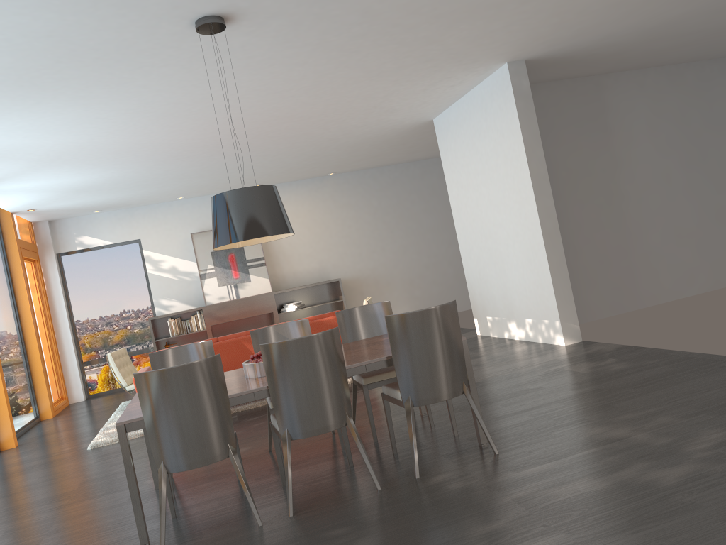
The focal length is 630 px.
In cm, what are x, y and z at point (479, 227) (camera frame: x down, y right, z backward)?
(-52, 153, -826)

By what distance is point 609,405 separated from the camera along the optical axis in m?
4.35

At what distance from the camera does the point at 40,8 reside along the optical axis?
3.68 m

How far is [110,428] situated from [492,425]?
486cm

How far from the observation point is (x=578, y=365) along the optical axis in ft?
18.9

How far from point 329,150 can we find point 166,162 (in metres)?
2.56

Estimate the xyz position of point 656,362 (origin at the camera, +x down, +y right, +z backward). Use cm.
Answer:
(80, 246, -527)

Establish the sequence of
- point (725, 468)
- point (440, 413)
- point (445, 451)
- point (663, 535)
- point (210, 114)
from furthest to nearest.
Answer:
1. point (210, 114)
2. point (440, 413)
3. point (445, 451)
4. point (725, 468)
5. point (663, 535)

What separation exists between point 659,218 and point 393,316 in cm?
611

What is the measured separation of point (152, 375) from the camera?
3.37 m

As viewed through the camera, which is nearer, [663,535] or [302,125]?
[663,535]

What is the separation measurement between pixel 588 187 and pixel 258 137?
4308 mm

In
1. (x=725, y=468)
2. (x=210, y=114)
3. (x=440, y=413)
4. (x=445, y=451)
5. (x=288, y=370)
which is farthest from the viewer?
(x=210, y=114)

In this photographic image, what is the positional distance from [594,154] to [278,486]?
6.22m

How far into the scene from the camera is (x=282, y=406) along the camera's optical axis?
3.61m

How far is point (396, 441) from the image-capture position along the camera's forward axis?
4553 millimetres

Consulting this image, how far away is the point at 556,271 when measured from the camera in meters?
6.86

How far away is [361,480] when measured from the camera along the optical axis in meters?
3.86

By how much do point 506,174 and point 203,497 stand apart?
16.1 ft

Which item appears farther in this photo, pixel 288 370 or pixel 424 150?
pixel 424 150

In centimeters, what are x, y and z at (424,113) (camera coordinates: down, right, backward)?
(-207, 83, -848)

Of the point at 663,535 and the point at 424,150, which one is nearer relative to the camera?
the point at 663,535

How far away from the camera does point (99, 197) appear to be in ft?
31.8
